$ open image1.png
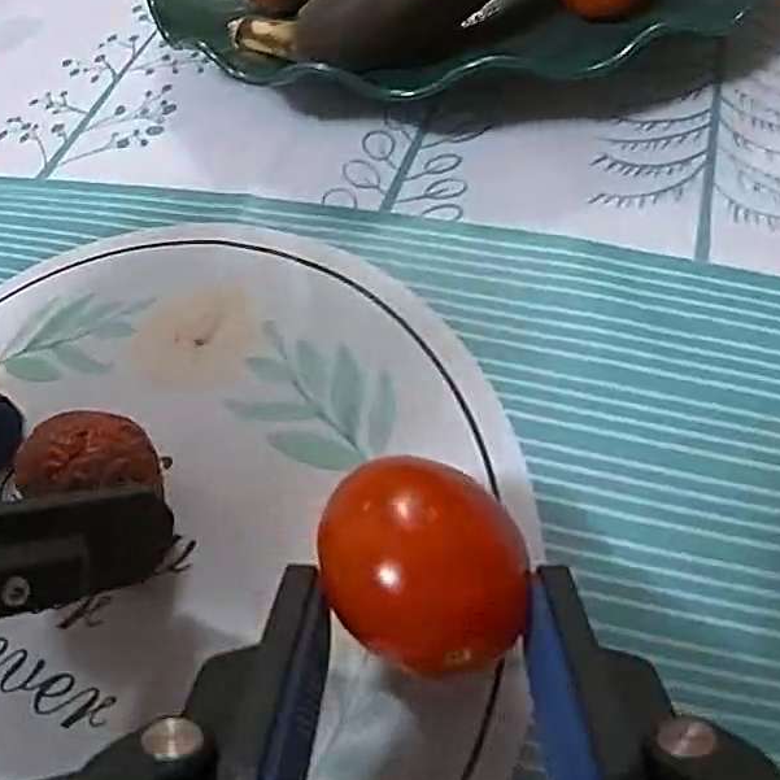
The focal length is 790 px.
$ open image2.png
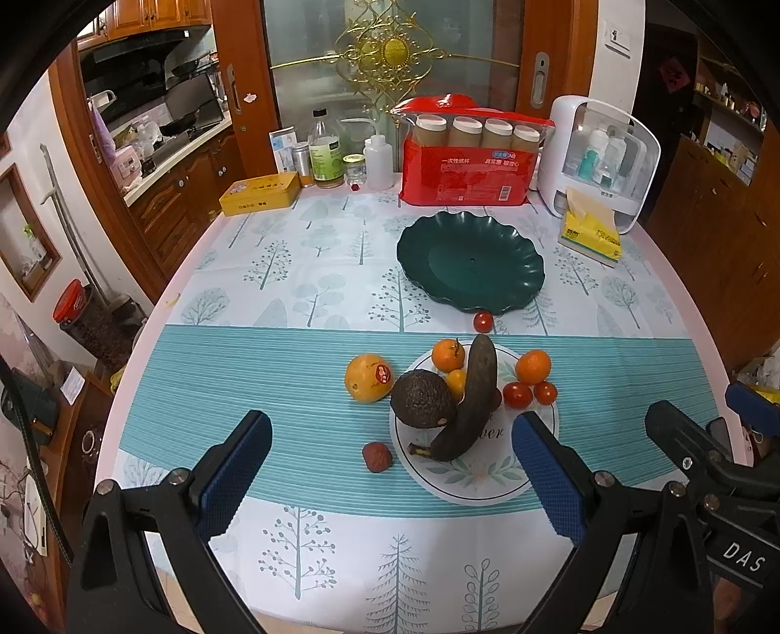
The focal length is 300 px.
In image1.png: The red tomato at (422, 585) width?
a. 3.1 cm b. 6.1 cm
a
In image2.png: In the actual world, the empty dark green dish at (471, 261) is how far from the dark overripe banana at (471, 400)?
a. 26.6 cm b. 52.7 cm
a
